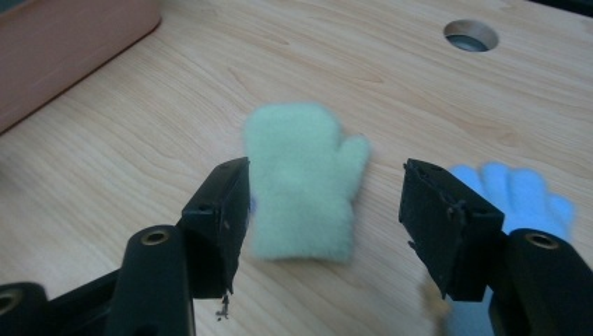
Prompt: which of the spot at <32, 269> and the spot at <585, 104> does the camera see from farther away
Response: the spot at <585, 104>

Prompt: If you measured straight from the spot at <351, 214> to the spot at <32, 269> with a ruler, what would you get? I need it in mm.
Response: roughly 199 millimeters

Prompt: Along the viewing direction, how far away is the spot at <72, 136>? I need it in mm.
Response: roughly 241 millimeters

